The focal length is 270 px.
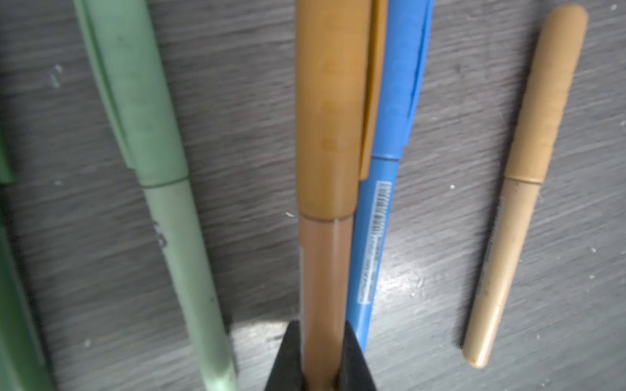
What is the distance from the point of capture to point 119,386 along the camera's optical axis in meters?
0.098

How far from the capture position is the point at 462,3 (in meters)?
0.090

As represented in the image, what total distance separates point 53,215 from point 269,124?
7.0cm

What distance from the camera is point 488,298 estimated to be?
114 mm

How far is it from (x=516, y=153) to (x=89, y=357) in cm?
16.9

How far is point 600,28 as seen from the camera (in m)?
0.104

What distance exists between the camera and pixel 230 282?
9.7cm

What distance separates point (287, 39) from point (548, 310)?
169mm

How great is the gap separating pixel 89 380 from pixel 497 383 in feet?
0.589

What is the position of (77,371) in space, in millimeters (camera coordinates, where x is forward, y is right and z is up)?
(93, -80, -55)

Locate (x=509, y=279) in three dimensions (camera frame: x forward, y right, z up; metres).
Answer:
(0.111, 0.082, -0.033)

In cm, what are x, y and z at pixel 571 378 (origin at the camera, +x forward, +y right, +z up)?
(14.9, 14.4, -9.6)

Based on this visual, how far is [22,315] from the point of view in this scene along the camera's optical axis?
0.082m

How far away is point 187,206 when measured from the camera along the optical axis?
0.261 feet

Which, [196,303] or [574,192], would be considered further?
[574,192]

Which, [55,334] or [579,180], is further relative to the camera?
[579,180]

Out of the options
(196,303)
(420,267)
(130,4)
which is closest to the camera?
(130,4)

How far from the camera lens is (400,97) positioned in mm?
83

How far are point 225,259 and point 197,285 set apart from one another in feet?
0.041

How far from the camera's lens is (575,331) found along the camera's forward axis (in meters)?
0.141

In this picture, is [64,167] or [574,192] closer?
[64,167]

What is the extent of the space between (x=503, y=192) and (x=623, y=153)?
2.76 inches

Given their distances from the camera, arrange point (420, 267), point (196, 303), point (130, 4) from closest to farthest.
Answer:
point (130, 4) < point (196, 303) < point (420, 267)
